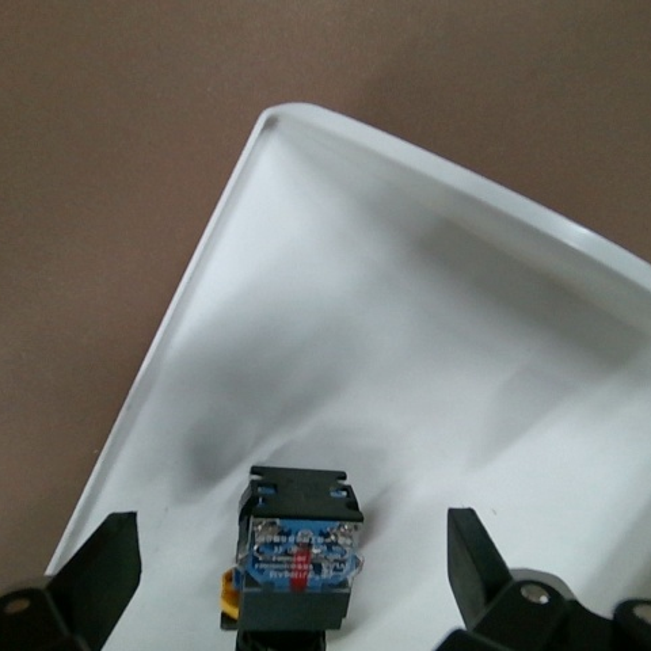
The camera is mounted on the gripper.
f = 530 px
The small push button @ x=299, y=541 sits 1.1 cm from the gripper's fingertips.
